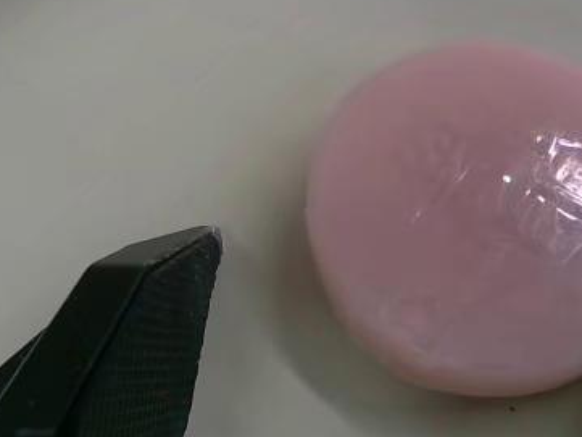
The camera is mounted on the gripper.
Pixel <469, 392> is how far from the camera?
around 3.3 inches
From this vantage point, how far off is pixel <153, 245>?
around 3.4 inches
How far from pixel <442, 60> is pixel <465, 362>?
around 1.7 inches
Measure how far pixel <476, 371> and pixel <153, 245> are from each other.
around 1.8 inches
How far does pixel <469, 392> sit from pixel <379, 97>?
around 1.7 inches
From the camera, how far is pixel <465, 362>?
around 3.2 inches
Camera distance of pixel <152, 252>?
around 3.3 inches
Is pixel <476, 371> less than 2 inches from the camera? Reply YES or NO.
NO
